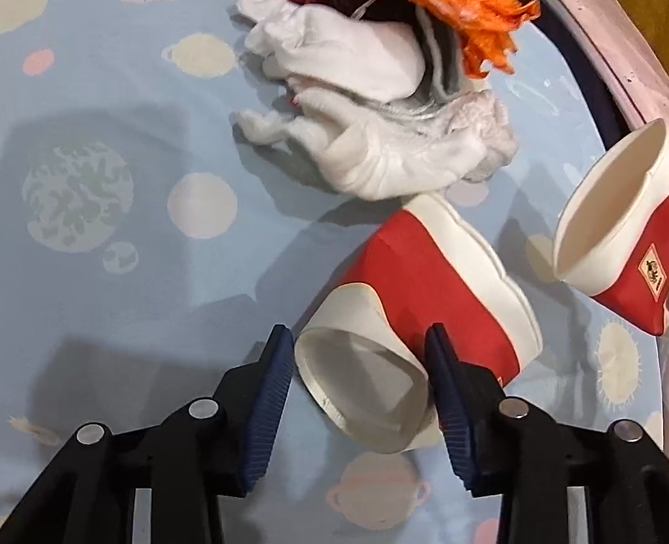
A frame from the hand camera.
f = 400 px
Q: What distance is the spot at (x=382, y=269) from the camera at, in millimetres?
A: about 132 millimetres
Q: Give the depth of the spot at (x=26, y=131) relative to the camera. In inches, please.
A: about 5.1 inches
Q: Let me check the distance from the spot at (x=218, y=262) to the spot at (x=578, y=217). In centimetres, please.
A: about 15.0 centimetres
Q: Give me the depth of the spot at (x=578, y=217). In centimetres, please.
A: about 14.4 centimetres
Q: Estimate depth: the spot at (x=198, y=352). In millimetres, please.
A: about 136 millimetres
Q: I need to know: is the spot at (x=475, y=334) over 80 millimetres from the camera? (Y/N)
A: Y
